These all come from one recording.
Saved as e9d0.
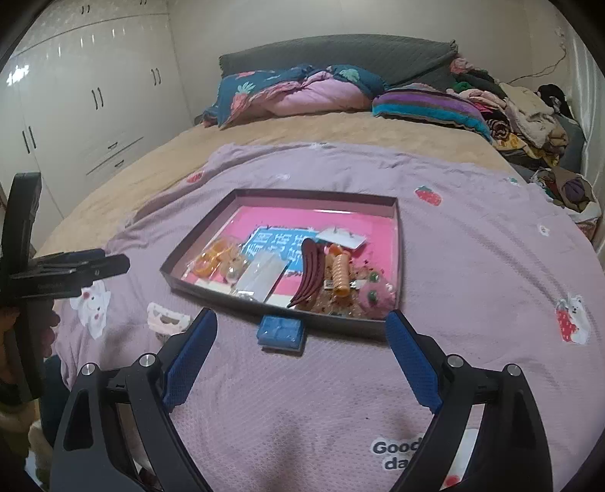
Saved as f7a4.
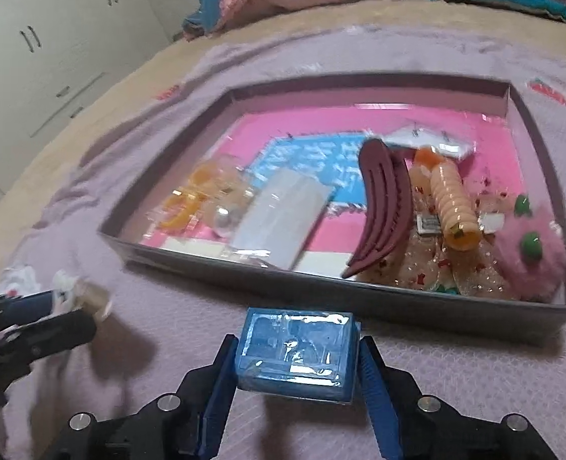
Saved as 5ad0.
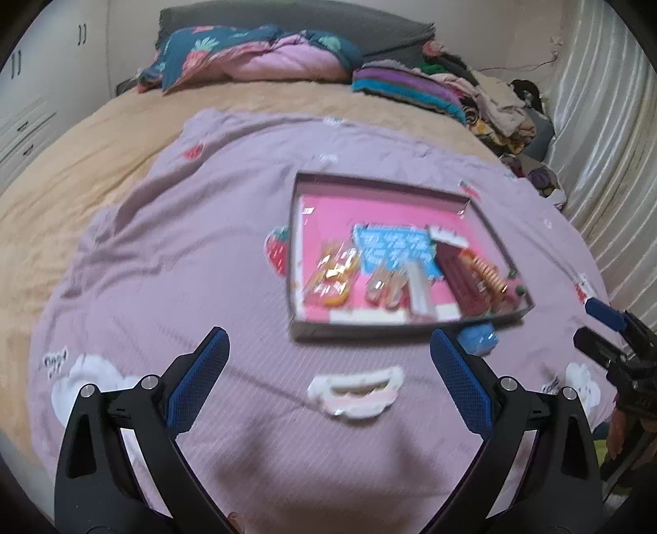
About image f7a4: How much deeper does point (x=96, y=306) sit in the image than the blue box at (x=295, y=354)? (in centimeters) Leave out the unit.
3.8
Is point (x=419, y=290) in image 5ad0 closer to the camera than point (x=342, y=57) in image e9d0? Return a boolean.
True
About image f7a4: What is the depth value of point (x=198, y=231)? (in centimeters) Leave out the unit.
22.9
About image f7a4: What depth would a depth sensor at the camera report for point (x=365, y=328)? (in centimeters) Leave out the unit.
13.8
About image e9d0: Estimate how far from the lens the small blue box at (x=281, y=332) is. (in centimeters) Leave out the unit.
21.5
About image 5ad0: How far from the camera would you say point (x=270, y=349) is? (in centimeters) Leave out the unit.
20.7
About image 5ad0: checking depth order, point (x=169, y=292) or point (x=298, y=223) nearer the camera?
point (x=169, y=292)
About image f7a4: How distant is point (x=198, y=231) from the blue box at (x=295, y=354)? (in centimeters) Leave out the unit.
15.3
